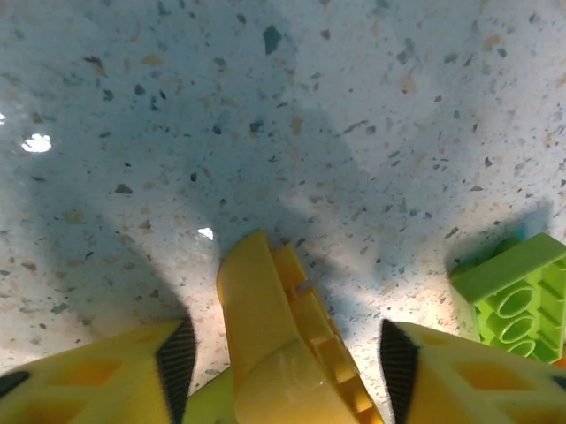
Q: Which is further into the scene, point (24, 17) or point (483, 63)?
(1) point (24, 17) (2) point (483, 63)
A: 2
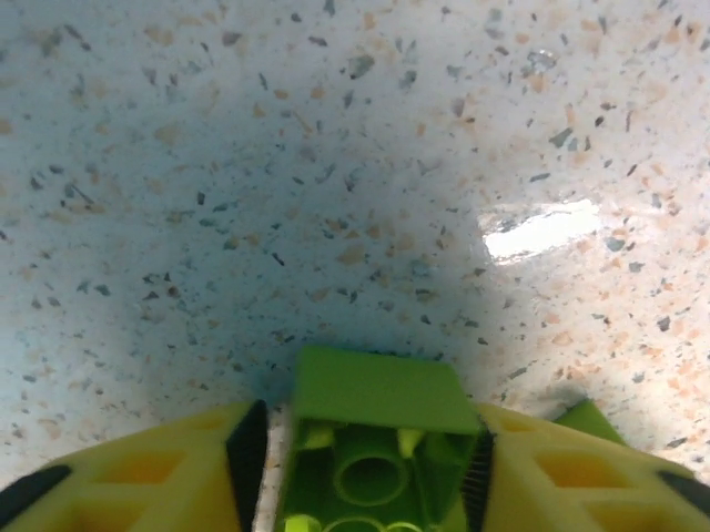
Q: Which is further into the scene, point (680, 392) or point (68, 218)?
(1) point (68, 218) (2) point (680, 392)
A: 2
